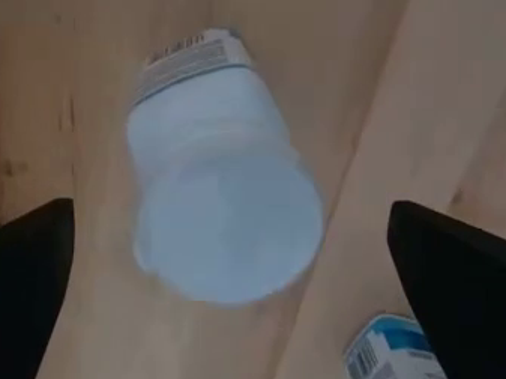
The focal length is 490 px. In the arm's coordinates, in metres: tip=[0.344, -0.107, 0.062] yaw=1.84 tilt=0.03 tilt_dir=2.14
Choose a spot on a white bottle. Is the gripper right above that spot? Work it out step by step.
White bottle: pixel (228, 233)
Spot straight below the gripper: (241, 227)
Gap right in the picture ≈ -0.005 m
Gap up in the picture ≈ 0.005 m
Picture right, in the arm's axes = (cos(yaw), sin(yaw)) = (cos(1.84), sin(1.84)) = (-0.266, 0.964)
Picture up, in the arm's axes = (-sin(yaw), cos(yaw)) = (-0.964, -0.266)
Move = gap right · picture right + gap up · picture up = -0.005 · (-0.266, 0.964) + 0.005 · (-0.964, -0.266) = (-0.003, -0.006) m
Goal = tip + move = (0.344, -0.107) + (-0.003, -0.006) = (0.341, -0.113) m
Distance to move = √((-0.003)² + (-0.006)²) = 0.007 m
Lined up (within 0.02 m)? 0.007 < 0.02, so yes
